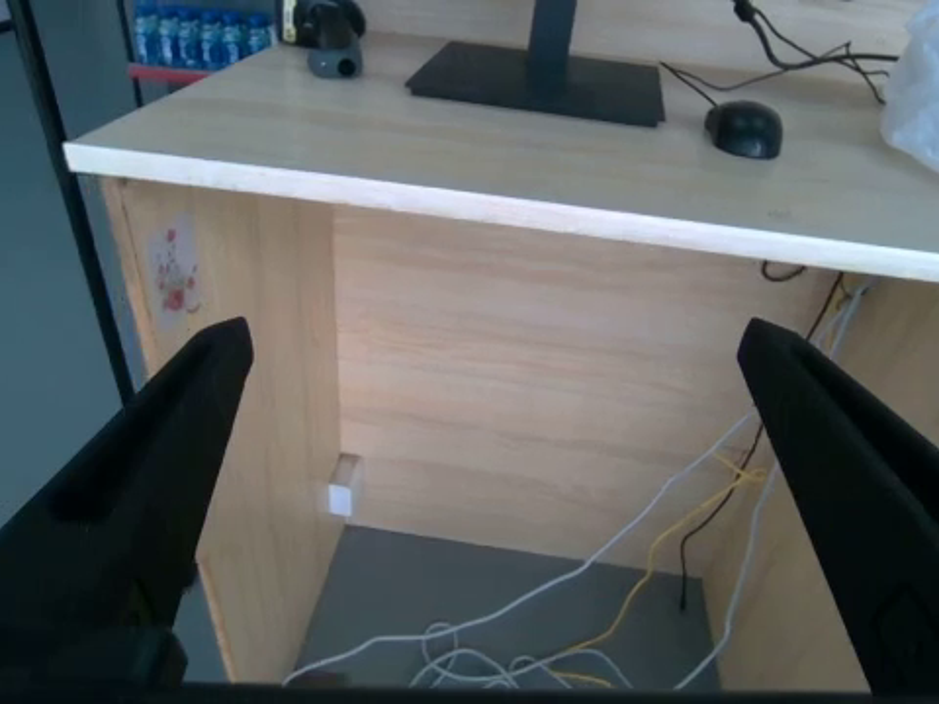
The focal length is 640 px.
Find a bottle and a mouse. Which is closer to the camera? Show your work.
Bottle: at (212, 30), depth ≈ 125.8 cm
Mouse: at (742, 124), depth ≈ 45.9 cm
Comparison: 45.9 < 125.8
Answer: mouse
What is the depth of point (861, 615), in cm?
9.3
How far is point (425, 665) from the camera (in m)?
1.04
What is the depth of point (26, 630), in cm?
6.5
